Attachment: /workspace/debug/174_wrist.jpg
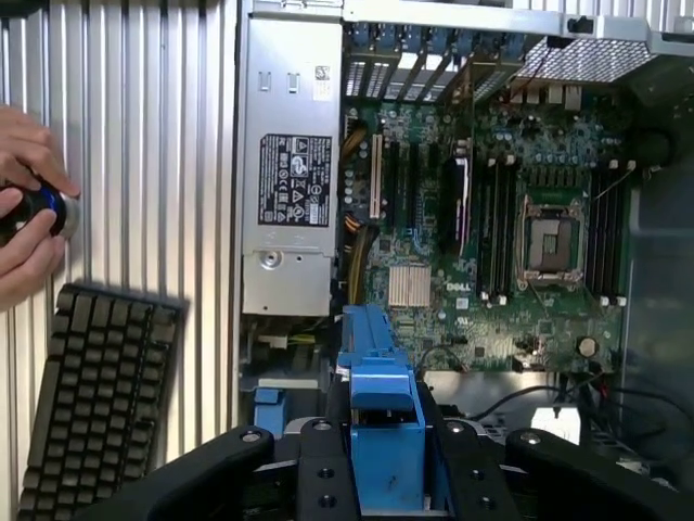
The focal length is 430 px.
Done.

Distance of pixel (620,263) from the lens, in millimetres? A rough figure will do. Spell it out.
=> four hundred seventy-three millimetres
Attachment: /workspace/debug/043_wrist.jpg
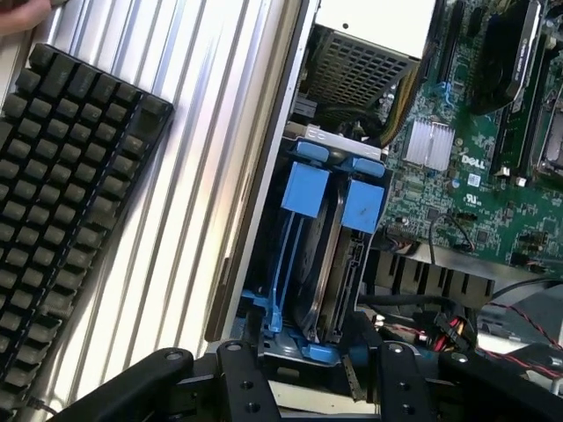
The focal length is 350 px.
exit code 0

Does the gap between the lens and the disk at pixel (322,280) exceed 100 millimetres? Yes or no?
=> yes
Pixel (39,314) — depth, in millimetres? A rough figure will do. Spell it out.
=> two hundred ninety-six millimetres
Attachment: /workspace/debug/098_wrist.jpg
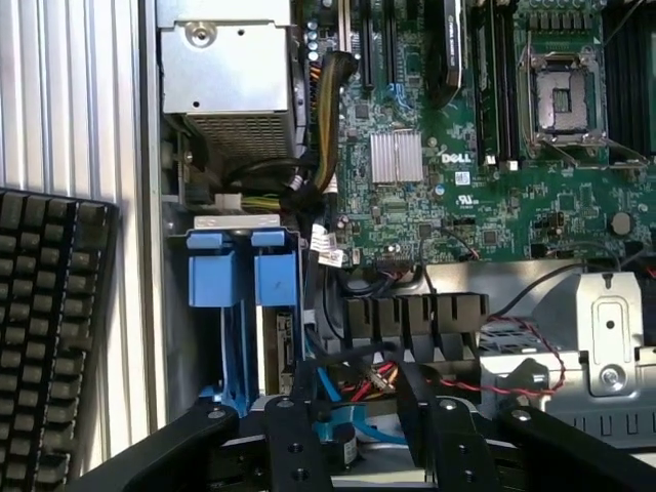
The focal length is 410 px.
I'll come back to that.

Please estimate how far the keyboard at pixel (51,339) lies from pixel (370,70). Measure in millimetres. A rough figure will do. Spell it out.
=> three hundred fifty-three millimetres
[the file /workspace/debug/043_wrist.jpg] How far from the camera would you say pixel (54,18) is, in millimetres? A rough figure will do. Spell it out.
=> three hundred twenty-five millimetres
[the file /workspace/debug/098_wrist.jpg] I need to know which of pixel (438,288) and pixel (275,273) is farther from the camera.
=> pixel (438,288)
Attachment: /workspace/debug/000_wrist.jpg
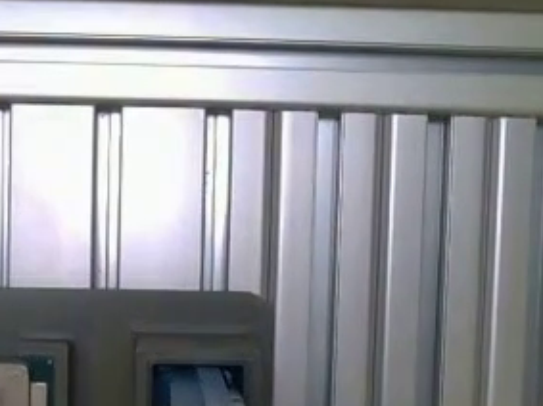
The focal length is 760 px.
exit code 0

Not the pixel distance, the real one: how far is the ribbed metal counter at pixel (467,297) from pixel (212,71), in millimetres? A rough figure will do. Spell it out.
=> one hundred twenty-four millimetres
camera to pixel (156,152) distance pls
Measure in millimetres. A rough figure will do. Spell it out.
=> two hundred seventy millimetres
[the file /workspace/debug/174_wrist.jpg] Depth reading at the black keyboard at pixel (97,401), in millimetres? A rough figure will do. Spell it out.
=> four hundred forty-four millimetres
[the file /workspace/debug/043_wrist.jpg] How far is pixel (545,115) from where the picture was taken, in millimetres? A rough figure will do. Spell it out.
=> three hundred sixty-four millimetres
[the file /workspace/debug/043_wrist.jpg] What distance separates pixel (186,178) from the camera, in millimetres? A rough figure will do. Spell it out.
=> three hundred thirty-nine millimetres
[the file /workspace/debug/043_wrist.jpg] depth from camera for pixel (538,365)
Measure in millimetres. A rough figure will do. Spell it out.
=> two hundred twelve millimetres
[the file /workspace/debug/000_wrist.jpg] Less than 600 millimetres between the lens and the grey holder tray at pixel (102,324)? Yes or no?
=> yes
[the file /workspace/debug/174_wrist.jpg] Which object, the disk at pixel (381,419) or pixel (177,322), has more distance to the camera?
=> pixel (177,322)
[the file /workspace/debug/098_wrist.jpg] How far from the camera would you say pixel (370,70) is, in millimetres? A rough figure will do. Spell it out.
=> three hundred forty-eight millimetres
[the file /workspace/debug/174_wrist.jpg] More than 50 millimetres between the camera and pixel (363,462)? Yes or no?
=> yes
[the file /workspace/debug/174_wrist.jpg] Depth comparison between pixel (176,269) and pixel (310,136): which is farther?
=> pixel (176,269)
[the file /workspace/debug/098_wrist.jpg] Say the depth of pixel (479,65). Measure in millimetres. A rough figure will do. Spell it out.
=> three hundred fifty-three millimetres
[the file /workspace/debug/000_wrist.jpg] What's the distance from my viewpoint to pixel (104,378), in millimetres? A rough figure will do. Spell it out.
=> two hundred fifty-six millimetres
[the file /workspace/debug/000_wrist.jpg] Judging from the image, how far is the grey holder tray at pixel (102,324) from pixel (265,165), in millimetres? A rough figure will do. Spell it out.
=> eighty-one millimetres
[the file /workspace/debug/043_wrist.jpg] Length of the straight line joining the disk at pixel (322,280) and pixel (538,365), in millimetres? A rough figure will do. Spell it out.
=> one hundred forty-eight millimetres
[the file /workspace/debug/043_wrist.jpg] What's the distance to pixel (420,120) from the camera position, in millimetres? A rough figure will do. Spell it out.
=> three hundred thirty-six millimetres
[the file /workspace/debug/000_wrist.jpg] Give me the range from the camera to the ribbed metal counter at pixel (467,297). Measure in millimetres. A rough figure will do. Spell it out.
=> two hundred eighty-seven millimetres
